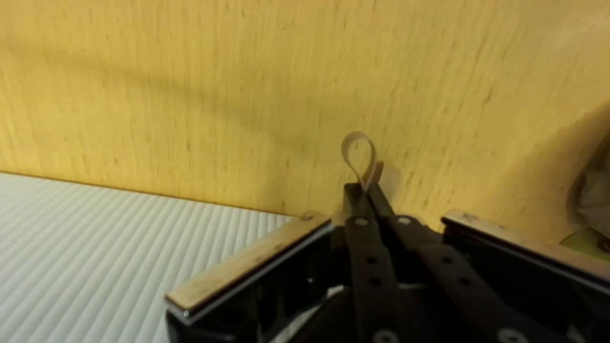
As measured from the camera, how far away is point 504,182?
239mm

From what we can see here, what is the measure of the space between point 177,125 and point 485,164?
0.201 metres

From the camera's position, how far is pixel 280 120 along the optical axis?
21.7 cm

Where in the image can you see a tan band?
(347, 146)

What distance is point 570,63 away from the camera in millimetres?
201

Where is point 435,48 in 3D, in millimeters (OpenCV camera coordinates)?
(74, -69, 197)

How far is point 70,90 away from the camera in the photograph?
206mm

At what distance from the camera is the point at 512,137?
22.3cm

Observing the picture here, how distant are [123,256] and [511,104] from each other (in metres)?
0.238

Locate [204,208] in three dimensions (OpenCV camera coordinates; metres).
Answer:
(-0.068, 0.025, 0.237)

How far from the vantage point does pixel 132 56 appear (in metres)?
0.198

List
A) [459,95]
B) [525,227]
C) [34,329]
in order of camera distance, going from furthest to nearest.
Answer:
[525,227] > [459,95] > [34,329]

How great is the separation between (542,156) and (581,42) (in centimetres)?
7.1

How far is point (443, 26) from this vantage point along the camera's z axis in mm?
191

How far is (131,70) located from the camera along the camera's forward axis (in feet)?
0.660

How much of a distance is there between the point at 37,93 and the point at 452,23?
241mm

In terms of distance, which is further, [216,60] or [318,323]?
[216,60]

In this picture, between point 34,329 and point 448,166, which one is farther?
point 448,166
